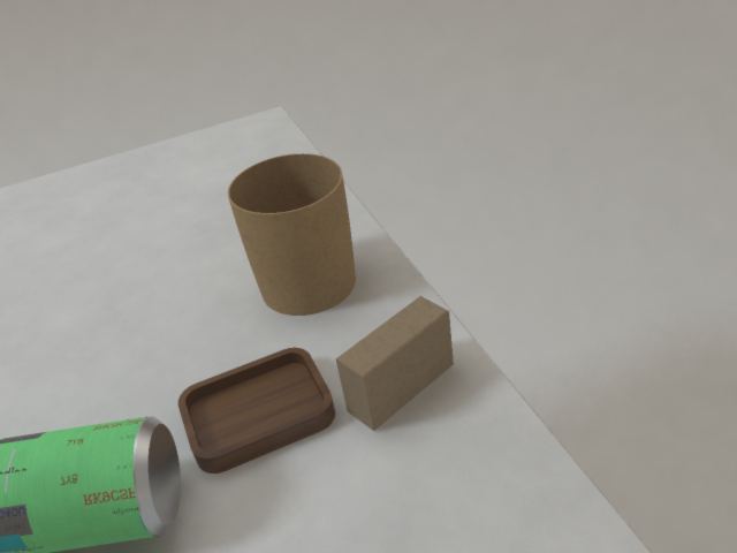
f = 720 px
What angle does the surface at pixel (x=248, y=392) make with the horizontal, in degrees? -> 0
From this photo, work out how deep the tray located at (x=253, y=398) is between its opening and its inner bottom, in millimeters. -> 8
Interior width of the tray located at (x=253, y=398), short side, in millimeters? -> 48
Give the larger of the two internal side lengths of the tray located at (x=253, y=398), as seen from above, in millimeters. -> 67
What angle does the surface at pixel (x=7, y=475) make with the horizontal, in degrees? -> 20
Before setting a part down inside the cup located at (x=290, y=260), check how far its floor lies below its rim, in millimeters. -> 70
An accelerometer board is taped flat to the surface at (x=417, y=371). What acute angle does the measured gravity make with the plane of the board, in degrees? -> 0
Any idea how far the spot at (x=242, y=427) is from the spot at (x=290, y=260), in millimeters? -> 99
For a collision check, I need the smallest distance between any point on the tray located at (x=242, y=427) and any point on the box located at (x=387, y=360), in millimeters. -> 6
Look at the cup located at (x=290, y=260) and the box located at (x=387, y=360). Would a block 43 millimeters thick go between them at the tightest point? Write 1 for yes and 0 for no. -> 1
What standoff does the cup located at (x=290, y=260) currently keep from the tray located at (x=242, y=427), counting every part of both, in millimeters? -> 40
